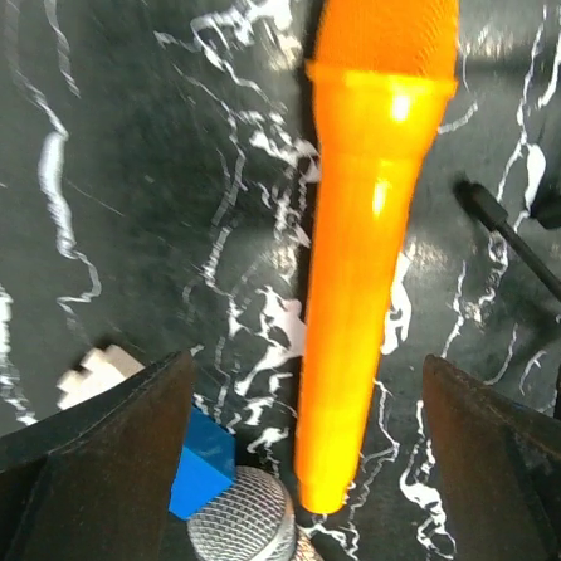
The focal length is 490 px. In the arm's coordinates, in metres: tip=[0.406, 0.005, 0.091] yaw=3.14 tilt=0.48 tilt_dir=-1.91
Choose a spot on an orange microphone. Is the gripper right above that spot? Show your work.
Orange microphone: pixel (381, 68)
Going straight down, the gripper lands at: (278, 276)
Gap right in the picture: about 0.026 m
Gap up in the picture: about 0.083 m
Picture right, in the arm's axes = (cos(yaw), sin(yaw)) = (cos(3.14), sin(3.14)) = (-1.000, 0.002)
Picture up, in the arm's axes = (-sin(yaw), cos(yaw)) = (-0.002, -1.000)
Move = gap right * picture right + gap up * picture up = 0.026 * (-1.000, 0.002) + 0.083 * (-0.002, -1.000) = (-0.026, -0.083) m
Goal = tip + move = (0.406, 0.005) + (-0.026, -0.083) = (0.380, -0.078) m
Distance to move = sqrt((-0.026)^2 + (-0.083)^2) = 0.087 m
Lined up (within 0.02 m)? 0.087 >= 0.02, so no
